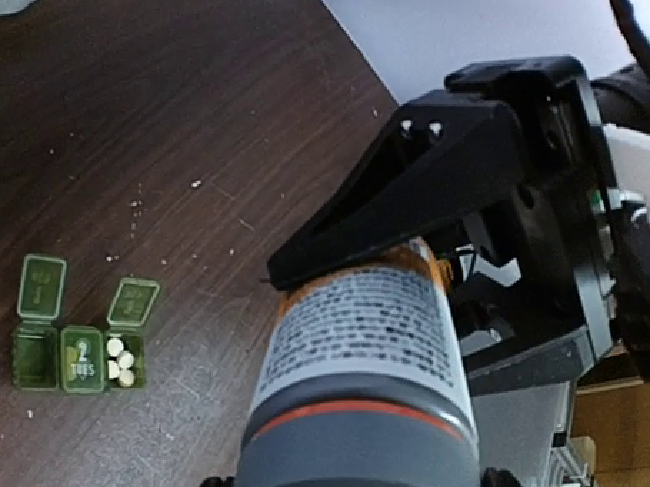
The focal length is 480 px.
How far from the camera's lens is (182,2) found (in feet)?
1.424

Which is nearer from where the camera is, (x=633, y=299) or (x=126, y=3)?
(x=633, y=299)

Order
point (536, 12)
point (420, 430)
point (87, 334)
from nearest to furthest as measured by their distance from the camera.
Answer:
point (420, 430), point (87, 334), point (536, 12)

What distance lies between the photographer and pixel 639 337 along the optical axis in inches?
3.61

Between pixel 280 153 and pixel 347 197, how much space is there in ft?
1.090

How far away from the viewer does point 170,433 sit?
1.025ft

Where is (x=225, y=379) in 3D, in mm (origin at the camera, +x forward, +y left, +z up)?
(358, 78, -105)

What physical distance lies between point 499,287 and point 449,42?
1.858 ft

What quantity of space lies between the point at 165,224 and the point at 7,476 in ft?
0.710

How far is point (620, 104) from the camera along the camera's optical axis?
14.1 centimetres

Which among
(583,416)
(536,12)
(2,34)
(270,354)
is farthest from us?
(583,416)

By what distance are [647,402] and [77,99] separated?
317.1cm

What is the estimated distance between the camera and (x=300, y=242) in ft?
0.476

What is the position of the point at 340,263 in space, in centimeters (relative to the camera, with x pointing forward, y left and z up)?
(12.8, -0.4, -0.5)

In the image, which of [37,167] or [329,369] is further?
[37,167]

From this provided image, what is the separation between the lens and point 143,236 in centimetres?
34.5

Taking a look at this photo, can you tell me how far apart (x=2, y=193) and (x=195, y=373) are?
19.0cm

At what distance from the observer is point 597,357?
0.141m

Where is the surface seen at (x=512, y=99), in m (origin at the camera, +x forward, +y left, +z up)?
(0.131, -0.055, 0.043)

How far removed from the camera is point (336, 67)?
58.7 centimetres

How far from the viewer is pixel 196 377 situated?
341 mm

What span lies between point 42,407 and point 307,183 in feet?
1.069

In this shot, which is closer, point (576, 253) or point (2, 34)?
point (576, 253)
